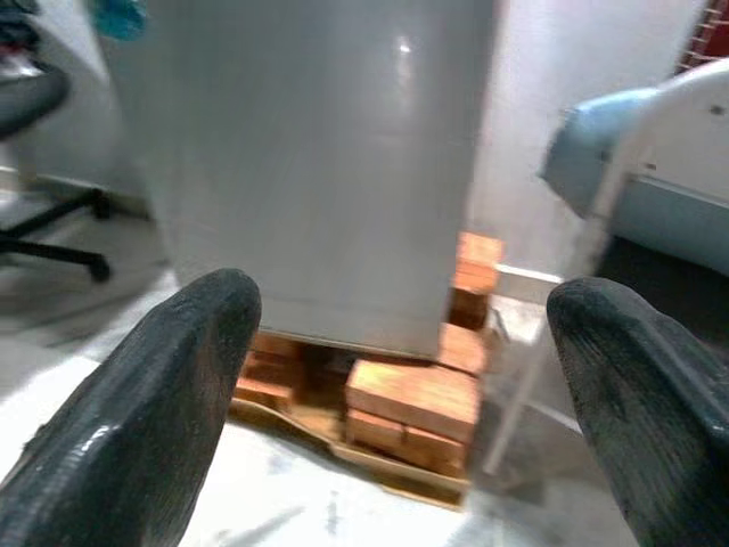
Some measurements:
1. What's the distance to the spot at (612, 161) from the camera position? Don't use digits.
Fifty centimetres
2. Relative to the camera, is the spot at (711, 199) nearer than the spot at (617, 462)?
No
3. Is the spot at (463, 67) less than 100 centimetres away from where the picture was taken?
Yes
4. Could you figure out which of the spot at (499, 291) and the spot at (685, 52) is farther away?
The spot at (499, 291)
